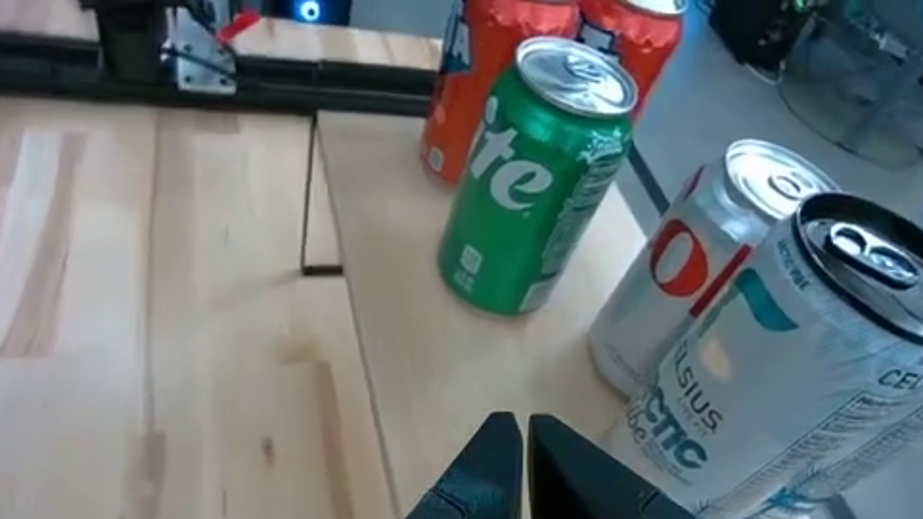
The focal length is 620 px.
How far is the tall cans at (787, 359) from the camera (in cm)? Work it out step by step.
True size ≈ 5.2 cm
Edge pixels: (721, 303), (873, 432)
Apparent size = √((873 − 721)² + (432 − 303)²) = 199 px
Depth = focal length × true size ÷ apparent size = 620 × 5.2 ÷ 199 = 16.2 cm
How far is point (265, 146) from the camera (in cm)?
58.0
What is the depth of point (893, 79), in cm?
297.4
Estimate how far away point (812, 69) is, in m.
3.24
